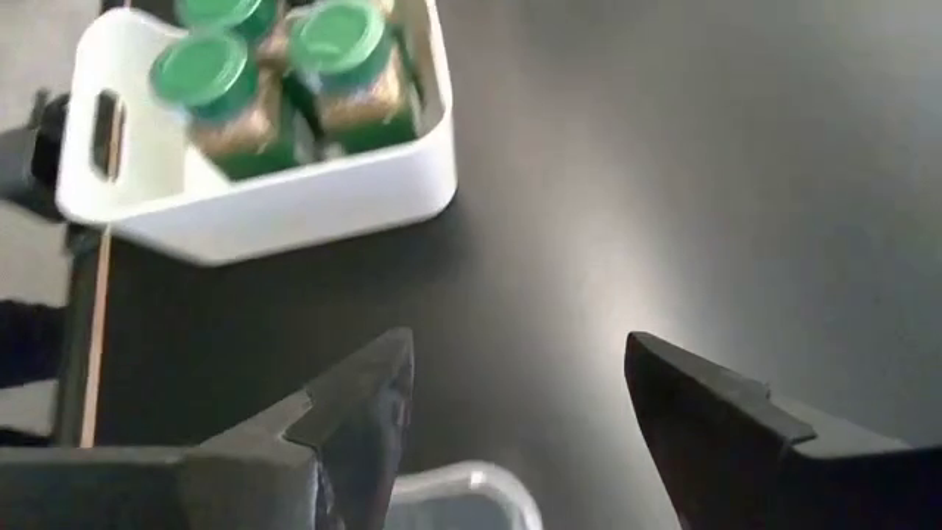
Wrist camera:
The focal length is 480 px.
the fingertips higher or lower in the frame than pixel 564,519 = higher
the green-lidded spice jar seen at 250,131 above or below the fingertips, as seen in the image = above
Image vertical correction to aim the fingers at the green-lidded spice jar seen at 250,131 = up
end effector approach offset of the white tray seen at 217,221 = 14.9cm
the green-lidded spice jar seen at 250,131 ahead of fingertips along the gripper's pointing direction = 13.9cm
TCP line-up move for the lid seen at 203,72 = left 13.3cm, up 6.3cm
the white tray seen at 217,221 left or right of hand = left
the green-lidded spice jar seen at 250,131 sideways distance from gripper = left 11.9cm
